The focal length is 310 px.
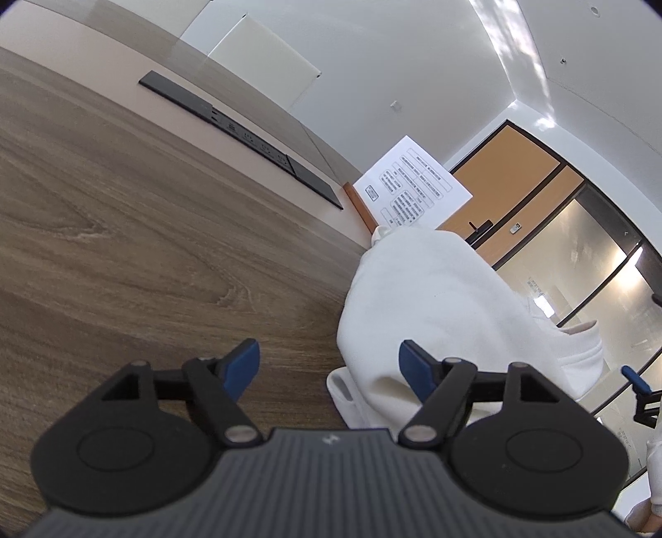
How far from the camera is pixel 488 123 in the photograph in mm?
2922

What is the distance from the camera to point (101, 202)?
0.157 m

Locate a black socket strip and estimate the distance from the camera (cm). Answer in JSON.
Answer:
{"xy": [244, 137], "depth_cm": 44.7}

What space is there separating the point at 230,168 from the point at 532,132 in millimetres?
3448

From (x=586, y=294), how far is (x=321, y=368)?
2755 millimetres

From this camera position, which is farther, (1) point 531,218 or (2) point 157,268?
(1) point 531,218

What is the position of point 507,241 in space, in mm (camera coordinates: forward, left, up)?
(2484, -1610, 275)

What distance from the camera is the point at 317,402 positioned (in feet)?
0.649

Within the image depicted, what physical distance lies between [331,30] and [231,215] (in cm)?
238.3

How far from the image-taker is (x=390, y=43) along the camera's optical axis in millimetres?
2033

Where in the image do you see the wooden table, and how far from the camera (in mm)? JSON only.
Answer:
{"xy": [124, 232], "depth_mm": 162}

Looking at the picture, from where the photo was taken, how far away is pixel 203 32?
1566 mm

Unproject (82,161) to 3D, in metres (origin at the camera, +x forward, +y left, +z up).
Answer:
(0.158, 0.176, 0.078)

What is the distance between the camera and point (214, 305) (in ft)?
0.612

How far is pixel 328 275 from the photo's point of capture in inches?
13.64

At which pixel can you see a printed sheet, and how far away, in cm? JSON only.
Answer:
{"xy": [414, 184], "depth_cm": 63.0}

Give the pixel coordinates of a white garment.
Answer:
[447,315]

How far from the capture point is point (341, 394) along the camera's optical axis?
209 mm

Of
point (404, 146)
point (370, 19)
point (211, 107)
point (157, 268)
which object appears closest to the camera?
point (157, 268)

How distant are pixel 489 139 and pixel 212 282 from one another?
357.3cm

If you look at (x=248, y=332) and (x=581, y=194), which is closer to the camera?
(x=248, y=332)
